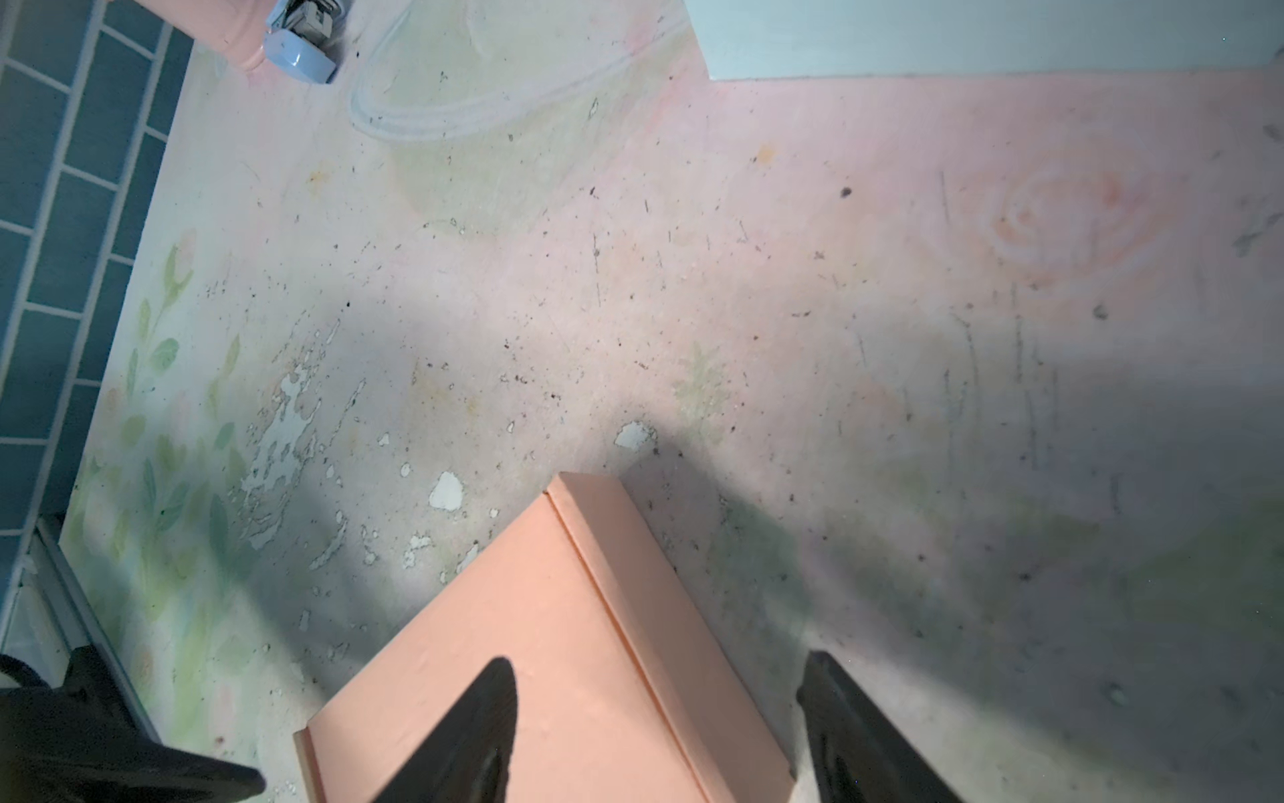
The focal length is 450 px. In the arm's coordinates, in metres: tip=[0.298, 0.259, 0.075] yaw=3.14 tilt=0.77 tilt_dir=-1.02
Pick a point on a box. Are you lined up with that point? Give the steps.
Box: at (639, 723)
Going straight down, the gripper lands at: (735, 614)
Error right in the image ≈ -0.013 m
Error up in the image ≈ -0.018 m
Image right, in the arm's axes = (cos(yaw), sin(yaw)) = (cos(3.14), sin(3.14)) = (-1.000, 0.002)
Image up, in the arm's axes = (-sin(yaw), cos(yaw)) = (-0.002, -1.000)
Move = error right · image right + error up · image up = -0.013 · (-1.000, 0.002) + (-0.018) · (-0.002, -1.000) = (0.013, 0.018) m
Target = tip + move = (0.298, 0.259) + (0.013, 0.018) = (0.311, 0.277) m
Distance to move = √(0.013² + 0.018²) = 0.022 m
Lined up (within 0.02 m)? 0.022 ≥ 0.02, so no
